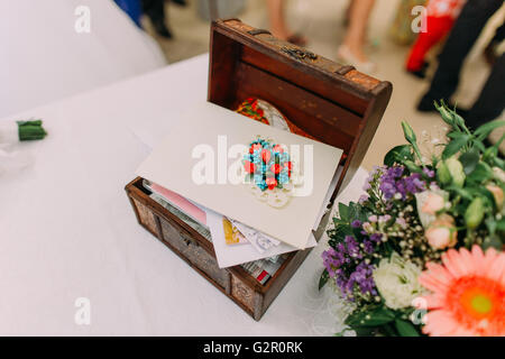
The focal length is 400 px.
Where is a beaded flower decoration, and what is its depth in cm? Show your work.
Position in the image: (268, 172)
Edge pixels: (257, 138), (279, 206)
Apparent size = sqrt((279 - 257)^2 + (206 - 138)^2) = 71 px
Physical size ≈ 8.6 cm
Distance from the camera = focal length * physical size / apparent size = 400 * 8.6 / 71 = 48.5 cm
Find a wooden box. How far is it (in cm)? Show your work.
Position in the image: (305, 107)
Edge pixels: (204, 277), (314, 55)
Apparent size = sqrt((314 - 204)^2 + (277 - 55)^2) = 248 px
Physical size ≈ 29.7 cm
Distance from the camera = focal length * physical size / apparent size = 400 * 29.7 / 248 = 47.9 cm
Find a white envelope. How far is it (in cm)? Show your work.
Position in the image: (239, 196)
Edge pixels: (161, 143), (320, 203)
Apparent size = sqrt((320 - 161)^2 + (203 - 143)^2) = 170 px
Physical size ≈ 20.0 cm
Distance from the camera = focal length * physical size / apparent size = 400 * 20.0 / 170 = 47.1 cm
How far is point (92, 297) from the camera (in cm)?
46.6
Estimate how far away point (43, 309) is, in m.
0.457
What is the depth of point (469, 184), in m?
0.352
